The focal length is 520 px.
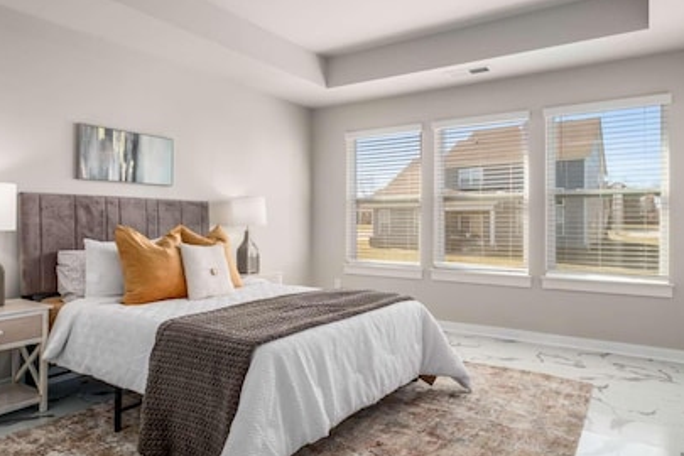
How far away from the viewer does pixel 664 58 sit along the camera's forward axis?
416 cm

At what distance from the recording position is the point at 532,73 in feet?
15.4

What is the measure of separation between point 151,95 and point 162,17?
89 cm

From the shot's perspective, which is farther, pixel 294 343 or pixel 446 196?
pixel 446 196

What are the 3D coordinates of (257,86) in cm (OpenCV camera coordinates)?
(-82, -136, 504)

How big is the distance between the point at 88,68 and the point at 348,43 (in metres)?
2.16

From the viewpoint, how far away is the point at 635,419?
9.62ft

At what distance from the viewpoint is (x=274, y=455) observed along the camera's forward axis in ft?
6.67

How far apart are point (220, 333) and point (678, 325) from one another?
3671 mm

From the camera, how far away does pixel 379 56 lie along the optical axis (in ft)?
15.6

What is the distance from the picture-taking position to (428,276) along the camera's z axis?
532 centimetres

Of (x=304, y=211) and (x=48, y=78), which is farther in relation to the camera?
(x=304, y=211)

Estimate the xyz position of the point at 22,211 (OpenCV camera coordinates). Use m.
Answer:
(-2.03, -0.10, 3.26)

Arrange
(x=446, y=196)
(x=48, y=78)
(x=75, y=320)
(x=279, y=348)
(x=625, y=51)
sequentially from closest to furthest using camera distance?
(x=279, y=348) → (x=75, y=320) → (x=48, y=78) → (x=625, y=51) → (x=446, y=196)

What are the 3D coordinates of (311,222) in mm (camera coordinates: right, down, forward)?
(-355, -65, 6009)

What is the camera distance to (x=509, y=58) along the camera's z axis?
165 inches

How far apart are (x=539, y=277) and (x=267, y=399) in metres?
3.35

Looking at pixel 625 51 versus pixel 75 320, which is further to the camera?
pixel 625 51

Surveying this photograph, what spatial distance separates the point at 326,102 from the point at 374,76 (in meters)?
0.97

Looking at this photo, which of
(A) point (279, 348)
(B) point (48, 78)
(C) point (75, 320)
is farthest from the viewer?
(B) point (48, 78)

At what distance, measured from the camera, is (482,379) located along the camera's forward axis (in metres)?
3.62

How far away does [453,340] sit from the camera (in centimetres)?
478

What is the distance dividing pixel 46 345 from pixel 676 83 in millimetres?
4793
